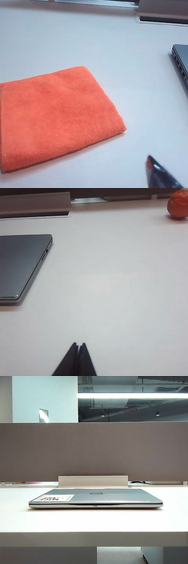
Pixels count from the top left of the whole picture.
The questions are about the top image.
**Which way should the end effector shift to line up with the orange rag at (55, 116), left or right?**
left

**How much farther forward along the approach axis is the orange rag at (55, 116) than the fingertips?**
about 14 centimeters

